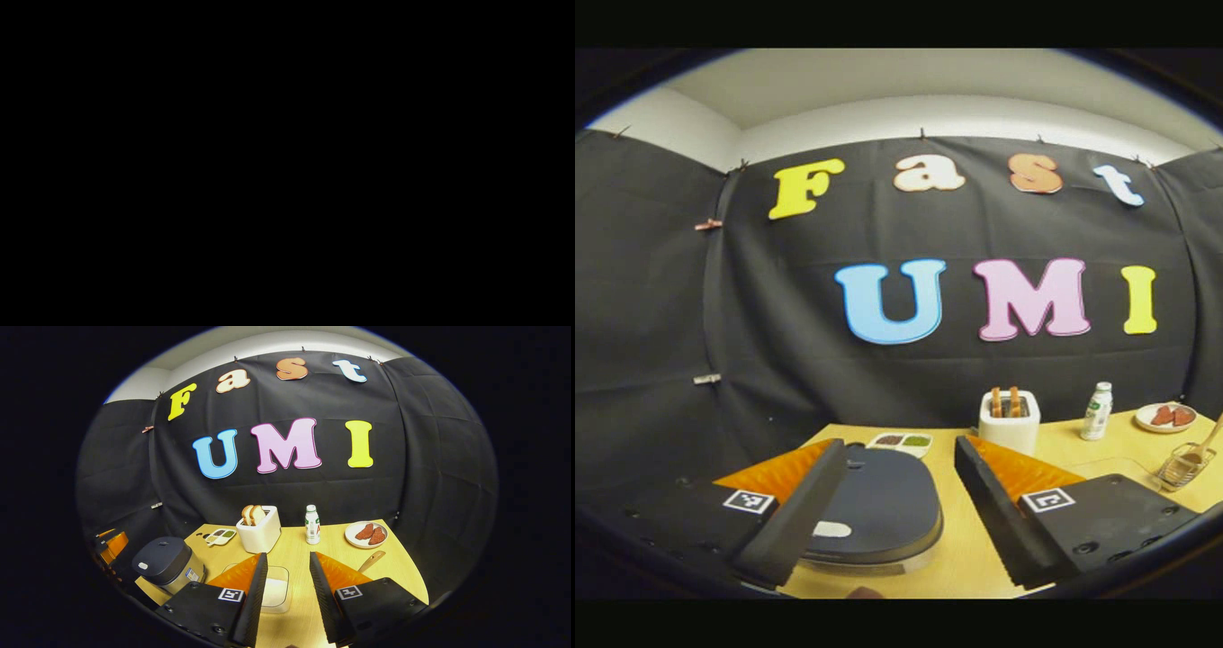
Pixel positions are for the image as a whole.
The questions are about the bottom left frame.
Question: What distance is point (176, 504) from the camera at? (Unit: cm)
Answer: 83.4 centimeters

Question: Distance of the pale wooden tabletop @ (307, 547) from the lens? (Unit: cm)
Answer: 60.2 centimeters

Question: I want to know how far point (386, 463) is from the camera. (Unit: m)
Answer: 0.759 meters

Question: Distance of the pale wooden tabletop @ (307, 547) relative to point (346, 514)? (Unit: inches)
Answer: 16.4 inches

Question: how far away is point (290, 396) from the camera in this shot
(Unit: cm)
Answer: 68.5 centimeters

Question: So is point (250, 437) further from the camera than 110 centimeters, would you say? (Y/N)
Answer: N

